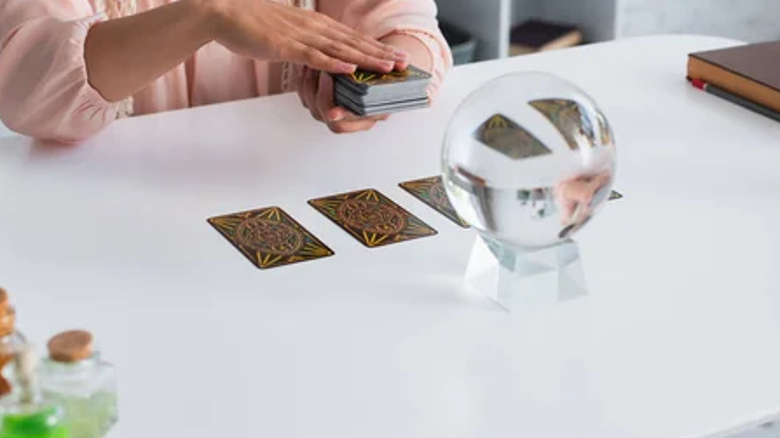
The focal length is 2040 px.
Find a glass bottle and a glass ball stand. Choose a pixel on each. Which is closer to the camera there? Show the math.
Glass bottle: pixel (81, 386), depth ≈ 143.5 cm
Glass ball stand: pixel (527, 185), depth ≈ 161.1 cm
Comparison: 143.5 < 161.1
Closer: glass bottle
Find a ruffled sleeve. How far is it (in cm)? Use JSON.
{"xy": [37, 23], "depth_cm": 198.0}
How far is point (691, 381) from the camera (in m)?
1.544
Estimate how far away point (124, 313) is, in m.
1.635
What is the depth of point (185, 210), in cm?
182.9
